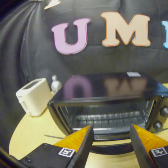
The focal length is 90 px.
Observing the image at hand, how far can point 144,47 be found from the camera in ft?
1.669

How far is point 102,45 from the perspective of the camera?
578 millimetres

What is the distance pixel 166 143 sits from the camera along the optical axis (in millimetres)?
50

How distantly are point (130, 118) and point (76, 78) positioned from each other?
0.262m

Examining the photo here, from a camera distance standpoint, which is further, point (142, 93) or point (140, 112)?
point (140, 112)

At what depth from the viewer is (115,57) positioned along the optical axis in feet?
1.944

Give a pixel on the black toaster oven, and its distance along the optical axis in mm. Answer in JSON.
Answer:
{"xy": [112, 103], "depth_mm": 192}

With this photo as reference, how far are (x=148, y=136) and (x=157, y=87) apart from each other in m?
0.190

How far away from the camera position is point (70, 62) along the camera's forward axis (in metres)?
0.674

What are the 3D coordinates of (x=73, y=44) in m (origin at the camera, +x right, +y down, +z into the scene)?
(-0.096, -0.314, 0.613)

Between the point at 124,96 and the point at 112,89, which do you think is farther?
the point at 112,89

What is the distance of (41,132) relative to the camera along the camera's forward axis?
1.109 ft

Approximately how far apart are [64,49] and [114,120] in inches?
23.95

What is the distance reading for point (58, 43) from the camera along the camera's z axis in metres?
0.628

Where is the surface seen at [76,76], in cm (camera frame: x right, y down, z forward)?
(-3.3, -3.7, 39.1)

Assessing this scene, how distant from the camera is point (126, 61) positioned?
584 millimetres

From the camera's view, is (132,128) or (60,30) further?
(60,30)

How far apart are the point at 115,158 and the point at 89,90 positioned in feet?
0.815
